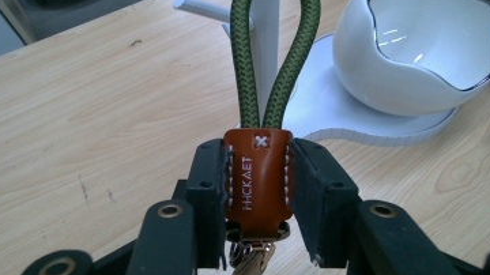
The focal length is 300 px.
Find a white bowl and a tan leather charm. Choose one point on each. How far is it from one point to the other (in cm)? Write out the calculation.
White bowl: at (418, 41), depth: about 29.4 cm
Tan leather charm: at (259, 166), depth: about 9.7 cm
Gap across the image: about 21.3 cm
Depth gap = 29.4 - 9.7 = 19.7 cm
Total distance = sqrt(gap across the image^2 + depth gap^2) = sqrt(21.3^2 + 19.7^2) = 29.0 cm
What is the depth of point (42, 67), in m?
0.383
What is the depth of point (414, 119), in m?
0.279
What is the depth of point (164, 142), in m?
0.299
